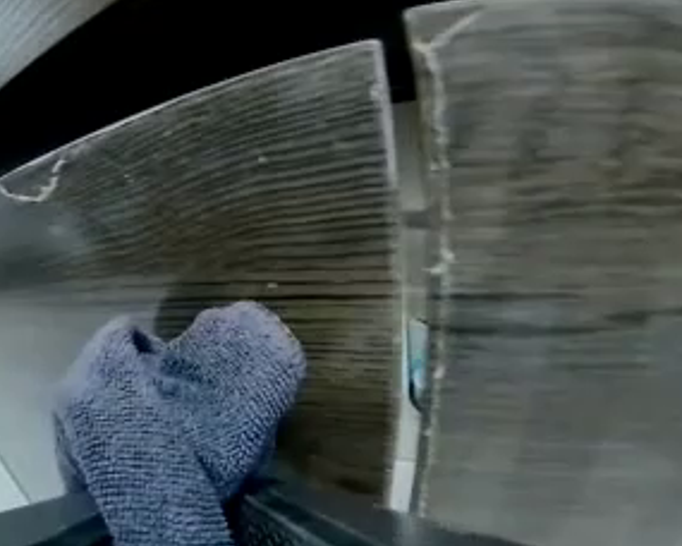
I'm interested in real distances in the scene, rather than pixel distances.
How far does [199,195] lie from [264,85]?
0.108ft

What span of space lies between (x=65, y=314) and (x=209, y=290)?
0.077 meters

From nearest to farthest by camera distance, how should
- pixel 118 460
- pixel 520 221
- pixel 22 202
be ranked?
pixel 118 460 < pixel 520 221 < pixel 22 202

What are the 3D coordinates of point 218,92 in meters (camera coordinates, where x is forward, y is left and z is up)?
(0.081, 0.027, 0.045)

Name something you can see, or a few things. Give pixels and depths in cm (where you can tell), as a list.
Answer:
- dark wood-grain cabinet door (130, 228): 9.9 cm
- bunched blue-grey knitted cloth (185, 410)

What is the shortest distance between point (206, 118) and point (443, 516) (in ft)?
0.462

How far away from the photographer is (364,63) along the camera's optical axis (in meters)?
0.075

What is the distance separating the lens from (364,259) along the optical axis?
89 millimetres

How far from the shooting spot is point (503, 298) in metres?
0.087

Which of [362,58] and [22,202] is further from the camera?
[22,202]

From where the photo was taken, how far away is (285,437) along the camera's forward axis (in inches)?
4.50

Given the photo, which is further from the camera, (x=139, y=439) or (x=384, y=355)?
(x=384, y=355)

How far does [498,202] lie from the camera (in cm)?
8.0

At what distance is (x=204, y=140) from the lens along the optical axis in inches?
3.36

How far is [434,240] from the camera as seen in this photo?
0.282ft

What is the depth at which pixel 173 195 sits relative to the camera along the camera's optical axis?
9.2 centimetres

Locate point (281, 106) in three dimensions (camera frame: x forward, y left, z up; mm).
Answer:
(80, 12, 38)
